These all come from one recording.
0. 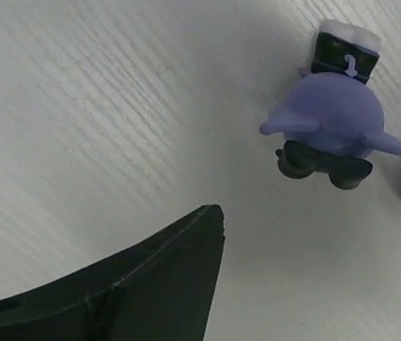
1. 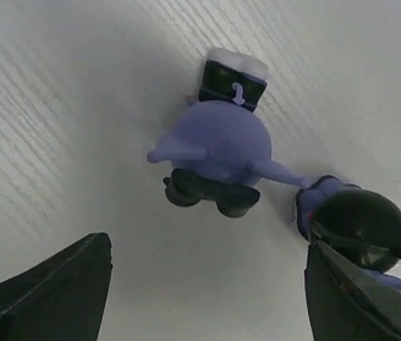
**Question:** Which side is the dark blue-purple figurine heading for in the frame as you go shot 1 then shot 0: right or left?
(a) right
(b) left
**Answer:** (a) right

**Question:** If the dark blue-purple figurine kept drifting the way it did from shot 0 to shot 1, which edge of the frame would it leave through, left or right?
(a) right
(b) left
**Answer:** (b) left

